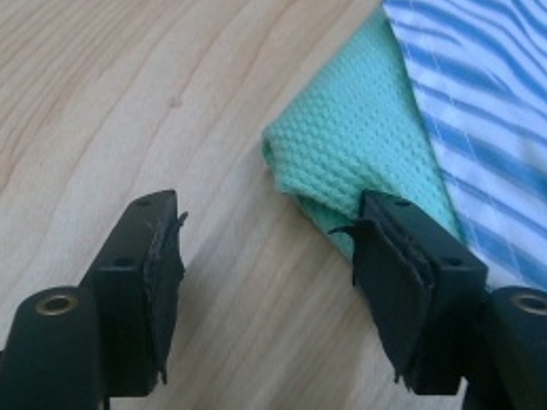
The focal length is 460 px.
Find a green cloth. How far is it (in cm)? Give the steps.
Location: (347, 140)
Edges: (273, 169), (422, 120)
Size in the image = √((422 − 273)² + (169 − 120)²) = 157 px
True size ≈ 3.5 cm
Depth = focal length × true size ÷ size in the image = 460 × 3.5 ÷ 157 = 10.3 cm
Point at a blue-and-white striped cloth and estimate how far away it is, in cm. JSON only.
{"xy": [545, 66], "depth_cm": 13.0}
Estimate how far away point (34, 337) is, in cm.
6.4
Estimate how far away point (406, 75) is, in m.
0.105
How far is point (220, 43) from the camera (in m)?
0.148
